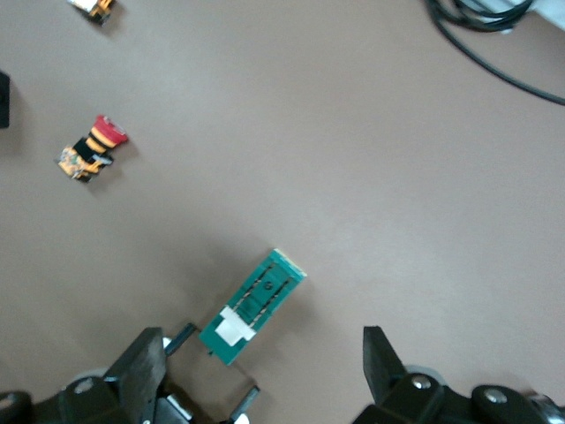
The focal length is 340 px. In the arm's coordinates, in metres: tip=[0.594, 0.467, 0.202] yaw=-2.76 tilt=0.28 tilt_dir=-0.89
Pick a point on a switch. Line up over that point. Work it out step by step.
Switch: at (252, 305)
Spot straight below the gripper: (290, 296)
Error right in the image ≈ -0.036 m
Error up in the image ≈ -0.005 m
Image right, in the arm's axes = (cos(yaw), sin(yaw)) = (cos(-2.76), sin(-2.76)) = (-0.928, -0.372)
Image up, in the arm's axes = (-sin(yaw), cos(yaw)) = (0.372, -0.928)
Move = error right × image right + error up × image up = -0.036 × (-0.928, -0.372) + (-0.005) × (0.372, -0.928) = (0.032, 0.018) m
Goal = tip + move = (0.594, 0.467) + (0.032, 0.018) = (0.626, 0.485) m
Length of the move = √(0.032² + 0.018²) = 0.037 m
Already lined up (within 0.02 m)? 0.037 ≥ 0.02, so no
